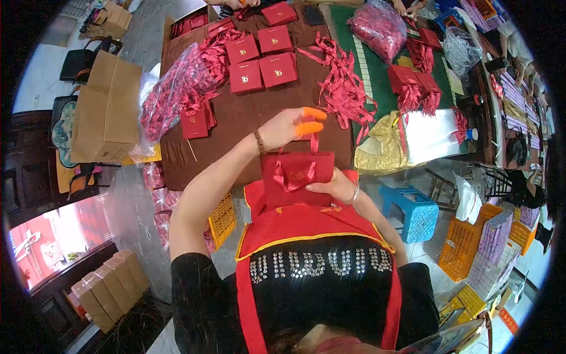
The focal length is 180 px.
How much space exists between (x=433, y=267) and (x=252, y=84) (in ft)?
8.355

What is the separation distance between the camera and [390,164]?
0.781m

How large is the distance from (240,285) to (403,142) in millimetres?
905

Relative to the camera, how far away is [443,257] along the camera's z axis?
4.388 ft

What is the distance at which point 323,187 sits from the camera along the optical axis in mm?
353

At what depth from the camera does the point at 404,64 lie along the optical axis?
2.176ft

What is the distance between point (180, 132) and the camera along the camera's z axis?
2.695 ft

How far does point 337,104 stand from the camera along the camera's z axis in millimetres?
744

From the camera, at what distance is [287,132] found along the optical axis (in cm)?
29.3

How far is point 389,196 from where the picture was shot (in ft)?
3.883

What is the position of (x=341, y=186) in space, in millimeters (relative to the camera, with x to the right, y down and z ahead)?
(114, 13, 348)

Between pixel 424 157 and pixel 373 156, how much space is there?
33.4cm

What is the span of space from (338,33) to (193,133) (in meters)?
0.894

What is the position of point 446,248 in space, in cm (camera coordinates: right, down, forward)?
(181.0, 76.7, 126.6)

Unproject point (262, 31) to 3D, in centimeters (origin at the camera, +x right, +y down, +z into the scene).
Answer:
(-10.1, -72.5, 66.8)

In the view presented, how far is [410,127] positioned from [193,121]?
106.5 cm

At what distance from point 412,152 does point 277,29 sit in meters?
0.908

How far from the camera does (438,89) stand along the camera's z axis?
1.941 ft
